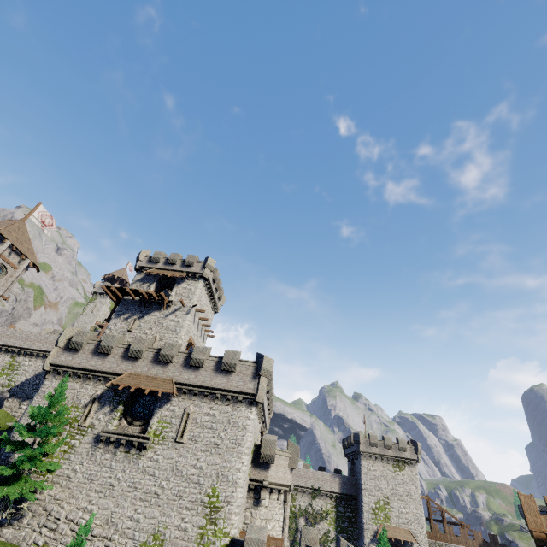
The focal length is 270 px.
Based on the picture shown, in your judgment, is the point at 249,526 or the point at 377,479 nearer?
the point at 249,526

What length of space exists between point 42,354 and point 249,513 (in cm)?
3677

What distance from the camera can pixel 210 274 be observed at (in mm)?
40188

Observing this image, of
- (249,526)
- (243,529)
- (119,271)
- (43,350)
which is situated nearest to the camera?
(249,526)

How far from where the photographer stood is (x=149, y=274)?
38844mm

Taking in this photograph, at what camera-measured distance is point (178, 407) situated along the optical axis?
2370 centimetres

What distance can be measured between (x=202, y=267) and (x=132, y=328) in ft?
38.6

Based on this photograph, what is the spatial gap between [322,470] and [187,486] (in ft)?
138

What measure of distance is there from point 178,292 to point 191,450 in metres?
20.3

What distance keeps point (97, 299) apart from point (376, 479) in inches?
2941

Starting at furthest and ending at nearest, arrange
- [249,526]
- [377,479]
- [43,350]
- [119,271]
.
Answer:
1. [119,271]
2. [377,479]
3. [43,350]
4. [249,526]

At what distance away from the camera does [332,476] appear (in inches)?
1917

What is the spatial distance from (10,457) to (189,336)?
1828 centimetres

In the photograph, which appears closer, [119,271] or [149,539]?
[149,539]

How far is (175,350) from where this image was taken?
25.9 meters

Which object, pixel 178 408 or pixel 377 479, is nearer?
pixel 178 408

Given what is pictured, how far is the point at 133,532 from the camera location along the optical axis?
746 inches

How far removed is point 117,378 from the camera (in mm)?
24266

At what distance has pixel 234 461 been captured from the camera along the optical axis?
2136 cm

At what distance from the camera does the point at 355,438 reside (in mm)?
49562

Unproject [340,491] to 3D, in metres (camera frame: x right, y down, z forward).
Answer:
(11.64, 37.75, 47.47)

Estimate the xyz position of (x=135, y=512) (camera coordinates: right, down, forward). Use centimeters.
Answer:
(-987, 1709, 1956)

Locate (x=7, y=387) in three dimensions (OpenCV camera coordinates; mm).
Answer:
(-36291, 15553, 37281)
